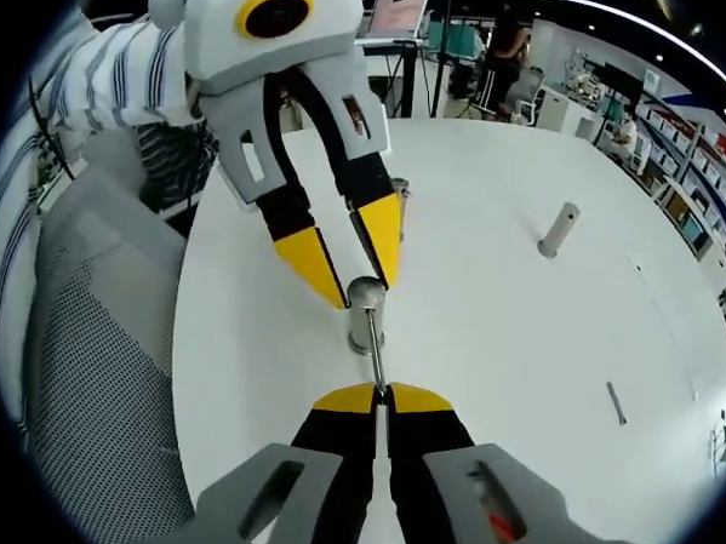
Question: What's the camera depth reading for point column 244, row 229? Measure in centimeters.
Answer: 25.7

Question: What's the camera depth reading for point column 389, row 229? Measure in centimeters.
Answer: 12.3

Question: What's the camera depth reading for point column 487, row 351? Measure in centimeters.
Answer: 17.3

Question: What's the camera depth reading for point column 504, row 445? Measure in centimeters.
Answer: 12.7

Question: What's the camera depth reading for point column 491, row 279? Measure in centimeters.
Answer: 21.5

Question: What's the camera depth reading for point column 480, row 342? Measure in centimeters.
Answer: 17.8

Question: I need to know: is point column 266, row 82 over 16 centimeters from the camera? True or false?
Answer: false

